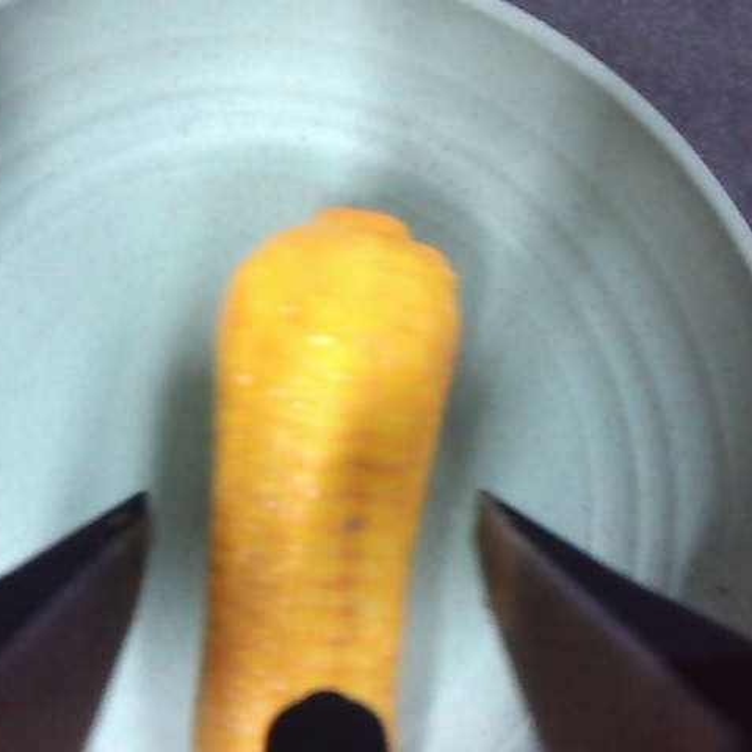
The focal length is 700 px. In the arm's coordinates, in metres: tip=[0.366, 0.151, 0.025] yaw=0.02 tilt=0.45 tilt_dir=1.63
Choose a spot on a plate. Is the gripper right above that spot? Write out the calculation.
Plate: pixel (43, 184)
Going straight down, the gripper lands at: (314, 510)
Gap right in the image: about -0.055 m
Gap up in the image: about 0.063 m
Image right, in the arm's axes = (cos(yaw), sin(yaw)) = (cos(0.02), sin(0.02)) = (1.000, 0.020)
Image up, in the arm's axes = (-sin(yaw), cos(yaw)) = (-0.020, 1.000)
Move = gap right * image right + gap up * image up = -0.055 * (1.000, 0.020) + 0.063 * (-0.020, 1.000) = (-0.056, 0.062) m
Goal = tip + move = (0.366, 0.151) + (-0.056, 0.062) = (0.310, 0.213) m
Length of the move = sqrt((-0.056)^2 + 0.062^2) = 0.084 m
Lined up (within 0.02 m)? 0.084 >= 0.02, so no
